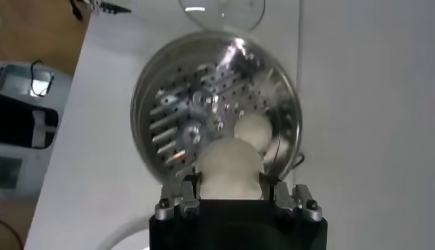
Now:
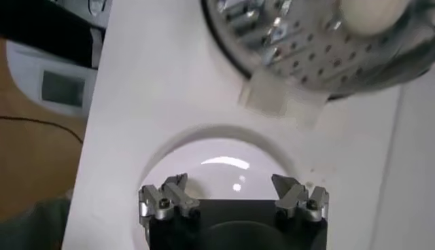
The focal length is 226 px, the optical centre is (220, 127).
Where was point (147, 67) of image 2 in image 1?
[92, 170]
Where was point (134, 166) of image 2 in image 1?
out of view
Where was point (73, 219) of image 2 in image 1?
out of view
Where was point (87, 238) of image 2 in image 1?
out of view
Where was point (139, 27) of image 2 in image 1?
[86, 136]
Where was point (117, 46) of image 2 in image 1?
[64, 153]
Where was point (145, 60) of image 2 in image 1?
[91, 164]
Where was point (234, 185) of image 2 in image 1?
out of view
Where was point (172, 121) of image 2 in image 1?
[115, 216]
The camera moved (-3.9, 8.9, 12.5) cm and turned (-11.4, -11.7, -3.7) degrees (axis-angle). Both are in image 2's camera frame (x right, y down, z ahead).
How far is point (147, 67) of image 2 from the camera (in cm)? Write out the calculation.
In image 1: (92, 170)
Lens distortion: small
Without the rotation = (92, 170) rotated by (11.4, 11.7, 3.7) degrees = (148, 117)
Shift in y = 117 - 67 = 50 px
Pixels from centre = 117 - 127 = -10 px
Depth = (focal length * move down - pixels from centre * move ahead) / shift = (226 * 8.9 - (-10) * 12.5) / 50 = (2011.4 - (-125)) / 50 = 2136.4 / 50 = 42.7 cm
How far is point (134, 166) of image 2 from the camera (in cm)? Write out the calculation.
In image 1: out of view, so can't triangulate
Estimated depth: about 42.9 cm
